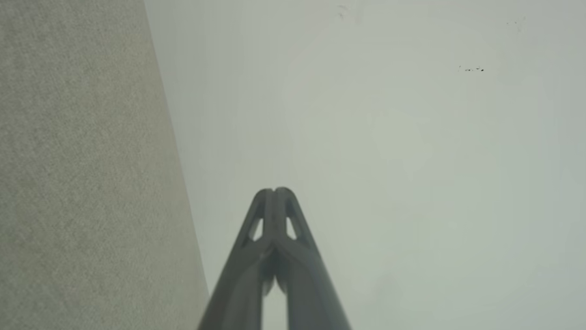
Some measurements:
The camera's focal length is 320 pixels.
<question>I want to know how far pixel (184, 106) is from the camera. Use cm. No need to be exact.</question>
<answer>Roughly 62 centimetres.</answer>
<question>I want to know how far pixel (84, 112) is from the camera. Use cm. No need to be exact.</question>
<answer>Roughly 20 centimetres.</answer>
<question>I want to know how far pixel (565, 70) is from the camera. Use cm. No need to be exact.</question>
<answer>Roughly 54 centimetres.</answer>
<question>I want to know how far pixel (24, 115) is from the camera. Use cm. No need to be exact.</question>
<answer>Roughly 16 centimetres.</answer>
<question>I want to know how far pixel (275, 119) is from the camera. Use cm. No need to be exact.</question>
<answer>Roughly 60 centimetres.</answer>
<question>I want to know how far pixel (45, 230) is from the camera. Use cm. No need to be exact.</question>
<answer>Roughly 17 centimetres.</answer>
